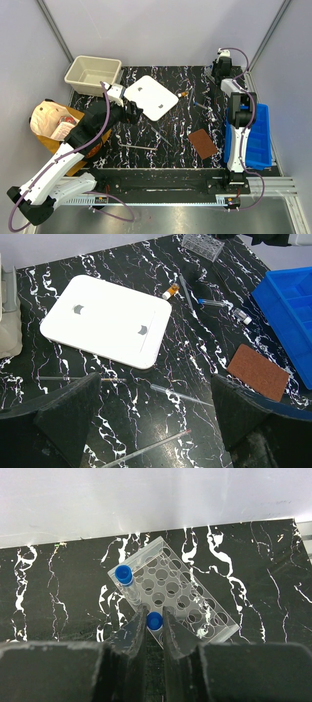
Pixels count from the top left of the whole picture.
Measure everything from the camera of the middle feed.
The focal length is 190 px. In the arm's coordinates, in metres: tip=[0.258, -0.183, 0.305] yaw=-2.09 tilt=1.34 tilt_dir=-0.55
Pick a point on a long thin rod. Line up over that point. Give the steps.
Long thin rod: at (146, 448)
Going straight down, the gripper lands at: (136, 423)
Error right in the picture ≈ 0.022 m
Error up in the picture ≈ -0.049 m
Picture right, in the arm's axes = (cos(yaw), sin(yaw)) = (cos(-2.09), sin(-2.09)) = (-0.496, -0.868)
Picture up, in the arm's axes = (-sin(yaw), cos(yaw)) = (0.868, -0.496)
Move = error right * picture right + error up * picture up = 0.022 * (-0.496, -0.868) + (-0.049) * (0.868, -0.496) = (-0.053, 0.005) m
New position = tip + move = (0.258, -0.183) + (-0.053, 0.005) = (0.205, -0.178) m
Length of the move = sqrt((-0.053)^2 + 0.005^2) = 0.053 m
Lined up before moving (within 0.02 m)? 0.053 >= 0.02, so no
